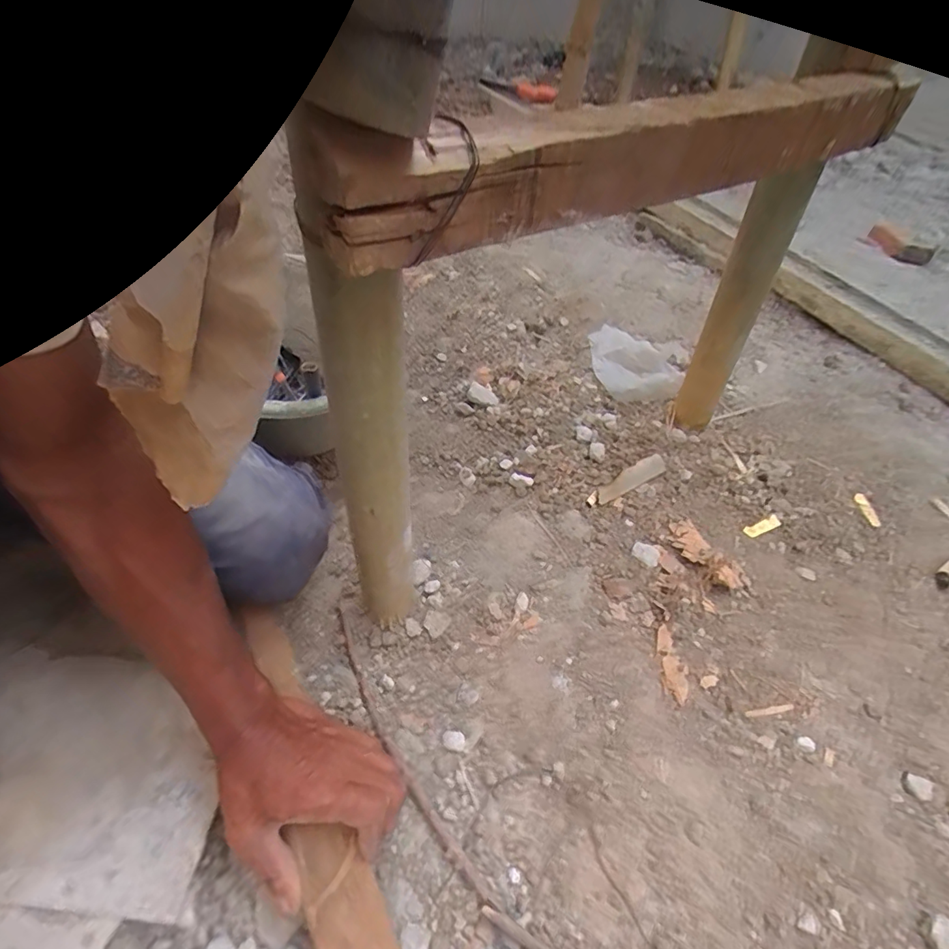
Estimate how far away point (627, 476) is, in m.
0.705
